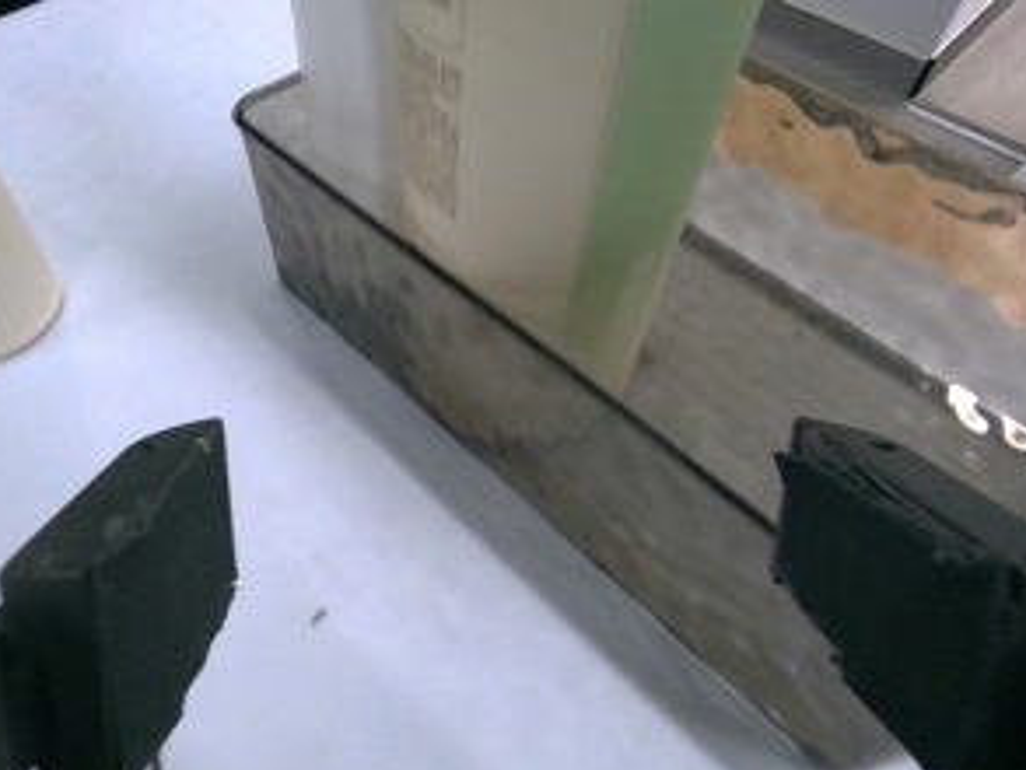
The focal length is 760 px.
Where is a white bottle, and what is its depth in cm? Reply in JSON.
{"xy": [562, 92], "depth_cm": 15.0}
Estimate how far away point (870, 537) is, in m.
0.080
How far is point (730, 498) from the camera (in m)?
0.164
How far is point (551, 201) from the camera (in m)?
0.171
